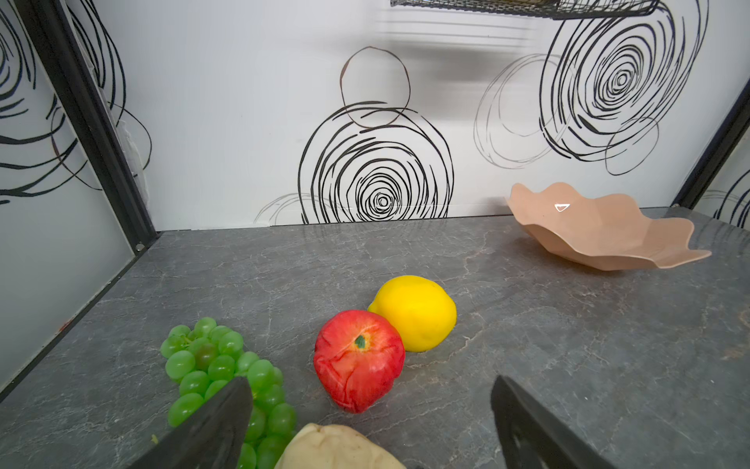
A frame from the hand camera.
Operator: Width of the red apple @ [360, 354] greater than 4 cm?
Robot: yes
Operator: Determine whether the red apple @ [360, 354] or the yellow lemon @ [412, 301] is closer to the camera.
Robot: The red apple.
